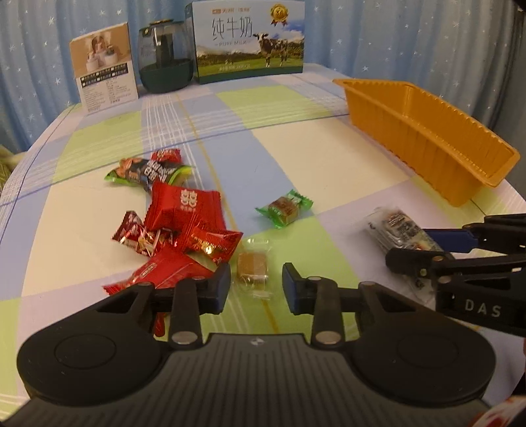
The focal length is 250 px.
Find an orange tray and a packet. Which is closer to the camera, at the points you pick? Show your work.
Orange tray: at (413, 135), depth ≈ 23.2 cm
Packet: at (283, 211), depth ≈ 20.0 cm
Compare the depths: 20.0 < 23.2
Answer: packet
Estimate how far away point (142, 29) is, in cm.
37.1
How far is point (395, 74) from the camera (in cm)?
76.4
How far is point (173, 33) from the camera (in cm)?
40.4
